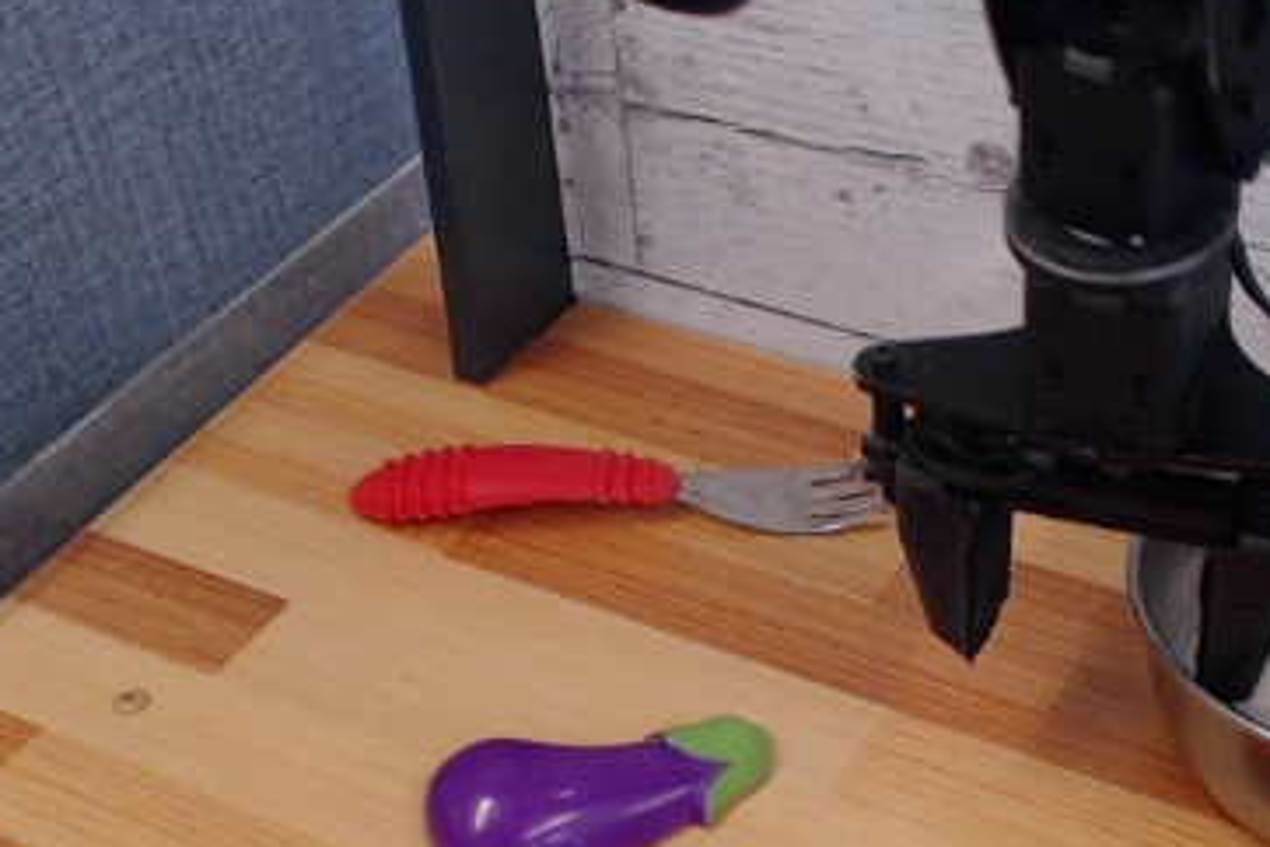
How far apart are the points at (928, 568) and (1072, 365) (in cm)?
6.5
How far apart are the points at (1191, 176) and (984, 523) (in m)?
0.103
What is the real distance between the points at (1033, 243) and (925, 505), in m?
0.071
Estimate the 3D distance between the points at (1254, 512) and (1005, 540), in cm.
6.9
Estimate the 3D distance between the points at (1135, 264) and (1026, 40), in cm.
4.1
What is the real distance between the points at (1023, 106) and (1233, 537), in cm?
9.4
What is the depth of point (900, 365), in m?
0.413
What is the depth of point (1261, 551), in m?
0.397
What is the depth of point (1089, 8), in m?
0.346
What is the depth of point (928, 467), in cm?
41.5
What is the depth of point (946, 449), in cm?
41.7
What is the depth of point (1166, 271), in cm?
35.6
